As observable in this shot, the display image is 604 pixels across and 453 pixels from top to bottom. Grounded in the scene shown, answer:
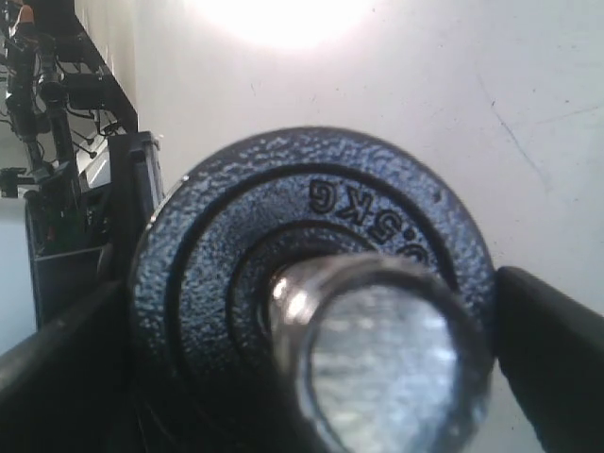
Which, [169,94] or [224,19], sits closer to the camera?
[224,19]

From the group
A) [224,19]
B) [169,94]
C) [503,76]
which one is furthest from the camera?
[169,94]

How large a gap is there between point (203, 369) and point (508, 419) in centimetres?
17.2

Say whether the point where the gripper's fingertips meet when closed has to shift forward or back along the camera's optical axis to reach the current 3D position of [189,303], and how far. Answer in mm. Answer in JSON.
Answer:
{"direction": "back", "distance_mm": 29}

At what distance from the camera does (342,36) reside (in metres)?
0.314

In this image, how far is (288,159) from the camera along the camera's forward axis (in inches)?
3.62

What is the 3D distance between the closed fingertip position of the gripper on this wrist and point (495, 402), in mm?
140

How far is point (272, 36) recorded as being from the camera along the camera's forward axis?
15.90 inches

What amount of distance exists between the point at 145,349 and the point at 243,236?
2.9 cm

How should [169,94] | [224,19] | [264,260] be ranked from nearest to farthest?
[264,260] < [224,19] < [169,94]

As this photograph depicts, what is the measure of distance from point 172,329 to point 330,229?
0.121 ft

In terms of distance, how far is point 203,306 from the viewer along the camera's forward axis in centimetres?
9.2

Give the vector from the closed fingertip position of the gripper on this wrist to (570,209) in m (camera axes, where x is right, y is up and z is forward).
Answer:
(0.105, 0.030, 0.063)

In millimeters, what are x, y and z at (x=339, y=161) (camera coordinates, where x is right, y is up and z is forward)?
(8, 9, 93)

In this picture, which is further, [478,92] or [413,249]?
[478,92]

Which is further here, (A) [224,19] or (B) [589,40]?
(A) [224,19]

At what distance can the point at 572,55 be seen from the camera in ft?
0.592

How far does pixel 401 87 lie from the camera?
266 mm

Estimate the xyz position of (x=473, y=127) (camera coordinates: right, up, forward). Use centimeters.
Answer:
(8.2, 3.7, 22.3)

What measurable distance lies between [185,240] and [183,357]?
0.075ft

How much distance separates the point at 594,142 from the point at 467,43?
3.12 inches

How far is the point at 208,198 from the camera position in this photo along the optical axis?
0.091 metres

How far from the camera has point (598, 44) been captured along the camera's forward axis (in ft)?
0.562

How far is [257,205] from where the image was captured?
0.302 ft

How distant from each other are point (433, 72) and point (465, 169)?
0.184ft

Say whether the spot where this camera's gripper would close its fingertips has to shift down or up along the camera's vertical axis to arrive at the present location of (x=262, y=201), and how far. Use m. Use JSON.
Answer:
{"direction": "up", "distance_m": 0.033}

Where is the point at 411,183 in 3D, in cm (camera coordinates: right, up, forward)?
(2.2, 0.5, 9.4)
